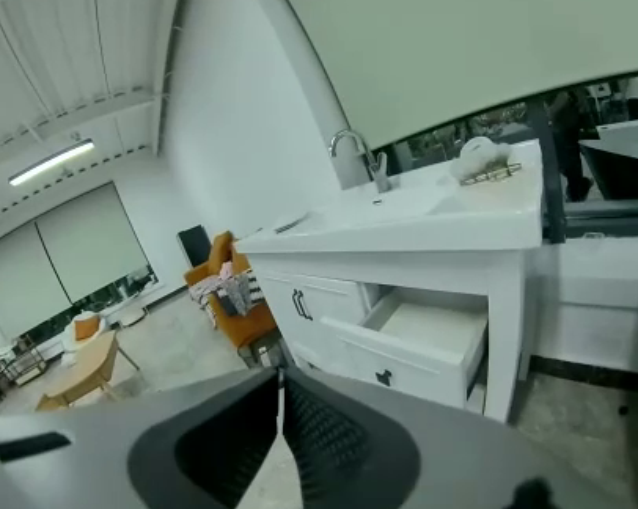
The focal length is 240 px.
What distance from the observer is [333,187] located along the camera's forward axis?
115.7 centimetres

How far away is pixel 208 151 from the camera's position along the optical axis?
213.7 centimetres

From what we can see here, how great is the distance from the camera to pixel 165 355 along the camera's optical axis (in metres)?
1.936

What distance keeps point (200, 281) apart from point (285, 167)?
1.907 m

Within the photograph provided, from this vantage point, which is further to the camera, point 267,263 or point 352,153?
point 352,153

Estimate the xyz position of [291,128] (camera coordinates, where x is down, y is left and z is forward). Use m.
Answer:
(-0.669, 0.130, 1.159)

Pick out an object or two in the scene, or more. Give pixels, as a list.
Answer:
- open drawer (426, 341)

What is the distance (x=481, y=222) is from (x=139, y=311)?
15.875 ft

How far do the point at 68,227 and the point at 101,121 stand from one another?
7.743ft

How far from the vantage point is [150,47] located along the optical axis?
5.316 feet

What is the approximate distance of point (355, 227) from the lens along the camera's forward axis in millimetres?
455

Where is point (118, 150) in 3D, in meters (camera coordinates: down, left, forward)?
(-1.984, 3.647, 3.241)

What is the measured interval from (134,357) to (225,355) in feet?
4.680

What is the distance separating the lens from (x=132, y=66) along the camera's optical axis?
1721 millimetres

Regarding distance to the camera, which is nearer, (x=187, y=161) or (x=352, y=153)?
(x=352, y=153)

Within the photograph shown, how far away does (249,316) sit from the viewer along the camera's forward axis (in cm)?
139.2

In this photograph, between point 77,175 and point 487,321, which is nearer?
point 487,321

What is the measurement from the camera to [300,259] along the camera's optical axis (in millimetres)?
725
